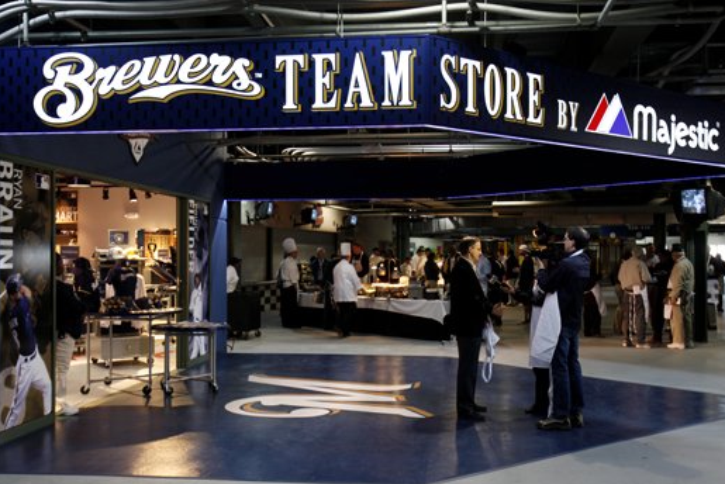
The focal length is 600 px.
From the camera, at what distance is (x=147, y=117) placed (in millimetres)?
4354

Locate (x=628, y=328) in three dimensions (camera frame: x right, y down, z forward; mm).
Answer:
(4548, 1480, 10102)

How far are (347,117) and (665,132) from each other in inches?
129

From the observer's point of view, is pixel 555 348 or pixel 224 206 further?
pixel 224 206

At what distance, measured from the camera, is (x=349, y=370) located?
7.91 m

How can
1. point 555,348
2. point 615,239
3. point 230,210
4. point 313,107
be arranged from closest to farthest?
point 313,107
point 555,348
point 230,210
point 615,239

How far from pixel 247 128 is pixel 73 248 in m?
10.5

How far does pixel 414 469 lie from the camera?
4.19m

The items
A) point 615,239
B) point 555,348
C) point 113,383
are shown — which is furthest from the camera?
point 615,239

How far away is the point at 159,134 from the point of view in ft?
24.0

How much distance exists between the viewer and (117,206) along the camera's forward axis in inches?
532

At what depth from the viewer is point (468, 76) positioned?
14.5 ft

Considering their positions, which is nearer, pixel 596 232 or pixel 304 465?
pixel 304 465

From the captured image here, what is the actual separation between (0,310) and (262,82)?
2.80m

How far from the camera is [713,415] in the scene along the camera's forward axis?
18.3 feet

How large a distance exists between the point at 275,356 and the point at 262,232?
7.15 meters

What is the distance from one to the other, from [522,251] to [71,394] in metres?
5.26

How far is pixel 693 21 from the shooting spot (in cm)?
540

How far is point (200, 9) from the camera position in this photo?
492 cm

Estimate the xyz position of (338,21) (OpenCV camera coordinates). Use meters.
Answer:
(-0.20, -1.90, 5.21)

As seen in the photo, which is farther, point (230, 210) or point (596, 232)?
point (596, 232)

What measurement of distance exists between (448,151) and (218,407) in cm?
615

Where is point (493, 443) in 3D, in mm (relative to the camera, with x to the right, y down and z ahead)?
(1057, 1632, 4771)
